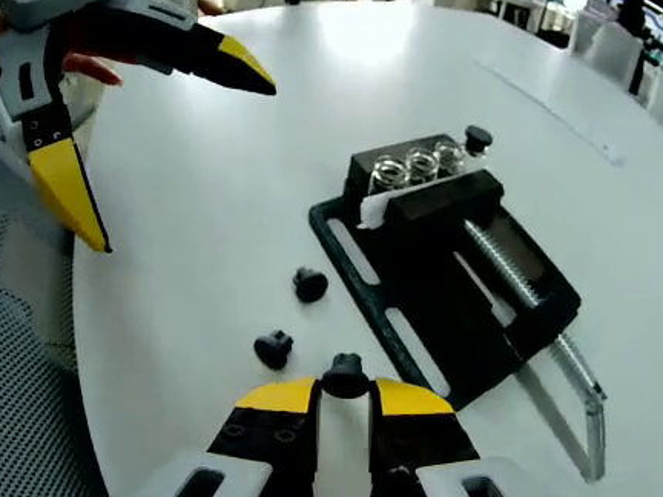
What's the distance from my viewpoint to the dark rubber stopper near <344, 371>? Close to 12.5 centimetres.
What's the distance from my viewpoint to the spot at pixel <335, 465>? Close to 12.9 centimetres.
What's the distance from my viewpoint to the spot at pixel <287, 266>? Close to 19.5 centimetres.
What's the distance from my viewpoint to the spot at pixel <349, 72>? Close to 36.8 centimetres.
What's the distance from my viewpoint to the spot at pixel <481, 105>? Close to 34.1 centimetres.
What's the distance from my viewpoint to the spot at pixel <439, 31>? Close to 55.5 centimetres.
